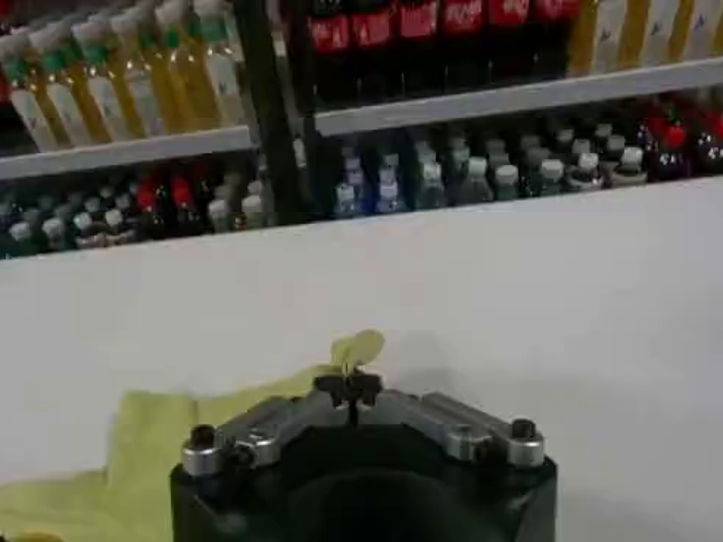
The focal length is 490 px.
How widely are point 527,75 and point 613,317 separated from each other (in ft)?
2.23

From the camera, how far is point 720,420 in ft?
0.71

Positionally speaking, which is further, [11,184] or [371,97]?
[11,184]

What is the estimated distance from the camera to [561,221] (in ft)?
1.17

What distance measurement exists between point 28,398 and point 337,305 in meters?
0.19

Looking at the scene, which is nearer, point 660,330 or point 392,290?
point 660,330

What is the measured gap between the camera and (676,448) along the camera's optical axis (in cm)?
20.7

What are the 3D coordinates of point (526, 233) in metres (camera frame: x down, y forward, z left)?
(-0.026, 0.351, -0.116)

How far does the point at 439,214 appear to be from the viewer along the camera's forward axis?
385mm

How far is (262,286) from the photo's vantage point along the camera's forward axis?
333 mm

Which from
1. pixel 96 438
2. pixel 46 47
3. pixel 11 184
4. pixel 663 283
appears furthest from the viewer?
pixel 11 184

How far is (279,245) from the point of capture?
376 millimetres

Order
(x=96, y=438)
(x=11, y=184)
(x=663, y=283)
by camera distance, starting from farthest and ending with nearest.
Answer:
(x=11, y=184)
(x=663, y=283)
(x=96, y=438)

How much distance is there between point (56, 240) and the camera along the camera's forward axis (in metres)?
0.97

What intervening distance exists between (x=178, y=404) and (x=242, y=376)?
0.04 m

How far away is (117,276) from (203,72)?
0.58 metres

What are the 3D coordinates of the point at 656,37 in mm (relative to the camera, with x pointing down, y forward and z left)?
(-369, 797, -465)

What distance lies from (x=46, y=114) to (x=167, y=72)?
0.24 metres

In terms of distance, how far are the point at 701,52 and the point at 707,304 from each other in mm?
738

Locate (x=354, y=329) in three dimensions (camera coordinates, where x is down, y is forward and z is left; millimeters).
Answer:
(34, 288, 5)

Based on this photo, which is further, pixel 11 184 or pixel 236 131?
pixel 11 184

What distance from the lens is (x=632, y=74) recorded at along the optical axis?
80.8 centimetres

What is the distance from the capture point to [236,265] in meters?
0.36
